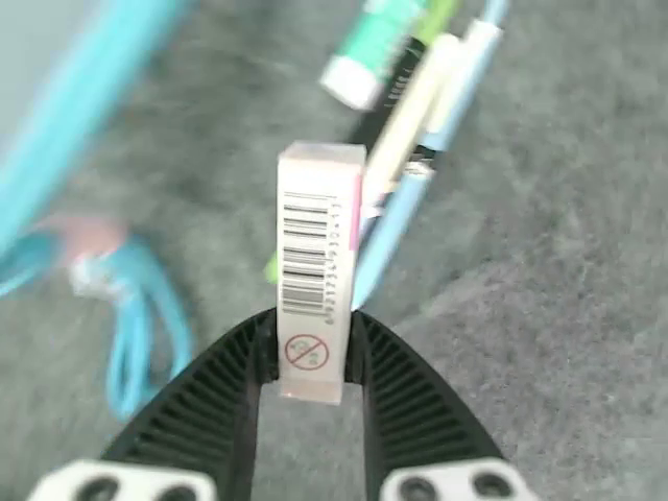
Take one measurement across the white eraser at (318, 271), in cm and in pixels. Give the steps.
Physical size ≈ 1.8 cm
Opposite edges: (277, 268), (353, 275)
Apparent size = √((353 − 277)² + (275 − 268)²) = 76 px
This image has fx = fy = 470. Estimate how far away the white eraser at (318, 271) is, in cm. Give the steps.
Distance from the camera = focal length × physical size ÷ apparent size = 470 × 1.8 ÷ 76 = 11.1 cm
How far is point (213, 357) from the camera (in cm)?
10.6
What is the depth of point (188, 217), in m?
0.201
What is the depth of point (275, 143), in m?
0.197
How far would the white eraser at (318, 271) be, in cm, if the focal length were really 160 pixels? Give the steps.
Distance from the camera = focal length × physical size ÷ apparent size = 160 × 1.8 ÷ 76 = 3.8 cm
